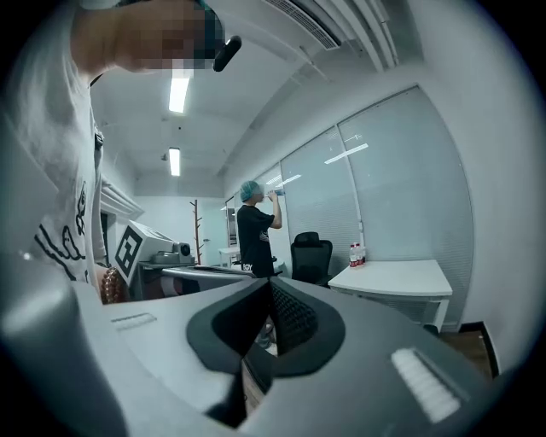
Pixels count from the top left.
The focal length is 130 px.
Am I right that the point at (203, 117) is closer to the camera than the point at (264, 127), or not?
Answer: Yes.
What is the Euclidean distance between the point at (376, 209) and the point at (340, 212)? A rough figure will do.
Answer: It comes to 38 cm.
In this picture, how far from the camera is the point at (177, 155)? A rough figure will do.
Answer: The depth is 202 cm.
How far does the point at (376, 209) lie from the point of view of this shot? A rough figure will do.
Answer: Somewhere near 103 cm.
